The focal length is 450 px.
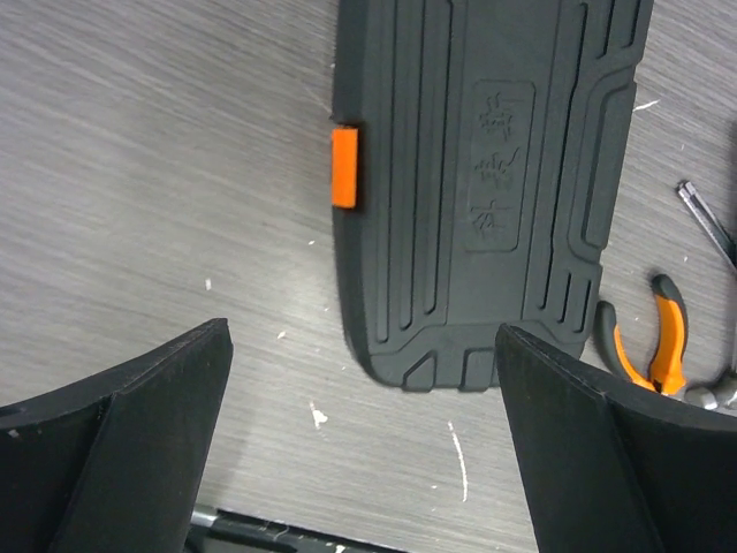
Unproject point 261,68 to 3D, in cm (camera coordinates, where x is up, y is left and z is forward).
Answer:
(11.5, 5.9, 24.7)

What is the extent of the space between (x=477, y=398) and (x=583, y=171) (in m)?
0.182

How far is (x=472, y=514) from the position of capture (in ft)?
1.206

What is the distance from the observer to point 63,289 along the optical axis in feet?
0.890

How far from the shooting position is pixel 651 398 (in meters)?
0.085

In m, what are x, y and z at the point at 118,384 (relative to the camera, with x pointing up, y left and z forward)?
(-0.021, 0.050, 0.090)

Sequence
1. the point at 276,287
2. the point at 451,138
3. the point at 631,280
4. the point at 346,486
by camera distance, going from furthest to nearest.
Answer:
the point at 346,486 → the point at 631,280 → the point at 276,287 → the point at 451,138

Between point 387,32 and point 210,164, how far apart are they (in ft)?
0.415

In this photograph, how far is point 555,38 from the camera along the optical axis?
197mm

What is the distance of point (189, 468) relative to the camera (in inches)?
4.52

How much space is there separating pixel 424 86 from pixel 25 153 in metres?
0.219

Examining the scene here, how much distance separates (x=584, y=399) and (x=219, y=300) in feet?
0.787

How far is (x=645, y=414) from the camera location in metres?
0.074

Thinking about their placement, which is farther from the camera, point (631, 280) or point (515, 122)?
point (631, 280)

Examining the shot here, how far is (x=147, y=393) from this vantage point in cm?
9.3

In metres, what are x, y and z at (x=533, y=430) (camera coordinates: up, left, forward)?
(-0.039, -0.042, 0.114)

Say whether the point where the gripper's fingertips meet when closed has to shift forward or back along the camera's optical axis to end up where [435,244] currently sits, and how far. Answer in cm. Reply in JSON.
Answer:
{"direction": "forward", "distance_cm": 6.9}

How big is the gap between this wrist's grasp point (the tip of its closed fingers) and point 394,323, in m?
0.081

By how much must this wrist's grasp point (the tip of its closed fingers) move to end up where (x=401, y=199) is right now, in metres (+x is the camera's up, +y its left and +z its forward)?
(0.054, -0.017, 0.062)

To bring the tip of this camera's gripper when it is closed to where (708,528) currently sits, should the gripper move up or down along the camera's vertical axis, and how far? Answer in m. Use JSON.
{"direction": "down", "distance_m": 0.017}

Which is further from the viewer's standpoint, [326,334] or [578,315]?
[326,334]

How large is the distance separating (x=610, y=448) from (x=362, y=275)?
0.152 m

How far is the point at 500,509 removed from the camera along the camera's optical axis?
0.370m

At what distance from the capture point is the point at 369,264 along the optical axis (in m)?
0.218

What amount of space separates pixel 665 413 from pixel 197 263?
0.256m

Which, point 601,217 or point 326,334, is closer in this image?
point 601,217

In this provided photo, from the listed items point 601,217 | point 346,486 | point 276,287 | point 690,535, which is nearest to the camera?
point 690,535
